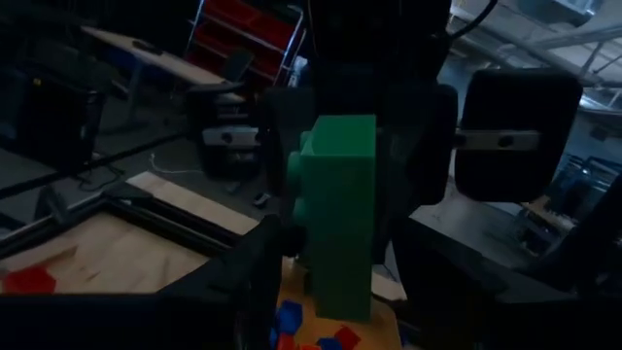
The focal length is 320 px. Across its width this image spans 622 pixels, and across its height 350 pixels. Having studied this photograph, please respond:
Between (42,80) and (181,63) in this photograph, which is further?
(181,63)

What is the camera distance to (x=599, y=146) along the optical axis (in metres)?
3.686

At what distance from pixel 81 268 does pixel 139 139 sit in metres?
2.827

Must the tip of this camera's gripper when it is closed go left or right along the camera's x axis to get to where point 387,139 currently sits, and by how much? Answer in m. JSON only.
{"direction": "right", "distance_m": 0.020}

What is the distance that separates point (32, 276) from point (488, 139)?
18.08 inches

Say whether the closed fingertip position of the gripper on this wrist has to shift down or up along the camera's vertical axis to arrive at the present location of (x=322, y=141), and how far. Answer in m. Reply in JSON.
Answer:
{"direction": "up", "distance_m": 0.030}

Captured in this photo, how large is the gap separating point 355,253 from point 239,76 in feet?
11.676

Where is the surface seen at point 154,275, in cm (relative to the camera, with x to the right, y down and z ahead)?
(-22.7, 14.0, 44.7)

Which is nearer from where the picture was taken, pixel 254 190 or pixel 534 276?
pixel 534 276

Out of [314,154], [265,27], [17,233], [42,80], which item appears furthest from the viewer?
[265,27]

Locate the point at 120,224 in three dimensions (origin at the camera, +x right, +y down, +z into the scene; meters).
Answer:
(-0.315, 0.076, 0.511)

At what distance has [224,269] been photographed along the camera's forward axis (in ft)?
0.218

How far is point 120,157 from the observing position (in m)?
2.446

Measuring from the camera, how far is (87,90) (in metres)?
1.900

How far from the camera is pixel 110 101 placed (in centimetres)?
325.9

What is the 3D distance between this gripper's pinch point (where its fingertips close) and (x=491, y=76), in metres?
0.101

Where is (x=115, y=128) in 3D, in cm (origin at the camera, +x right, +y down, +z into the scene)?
(-180.6, -44.6, 284.7)

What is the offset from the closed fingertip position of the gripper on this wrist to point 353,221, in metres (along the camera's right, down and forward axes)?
(0.001, -0.007, -0.019)

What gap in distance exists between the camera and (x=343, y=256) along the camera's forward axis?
97 millimetres

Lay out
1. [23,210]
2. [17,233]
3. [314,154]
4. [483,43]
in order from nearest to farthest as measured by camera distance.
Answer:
[314,154] → [17,233] → [23,210] → [483,43]

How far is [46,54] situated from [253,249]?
3868mm

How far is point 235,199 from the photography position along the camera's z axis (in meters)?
2.574

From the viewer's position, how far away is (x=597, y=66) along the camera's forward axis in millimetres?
3720

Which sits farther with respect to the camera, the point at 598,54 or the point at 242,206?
the point at 598,54

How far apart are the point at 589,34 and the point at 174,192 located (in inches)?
182.64

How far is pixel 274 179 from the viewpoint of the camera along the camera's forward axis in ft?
0.542

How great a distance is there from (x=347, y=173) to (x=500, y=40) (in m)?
4.812
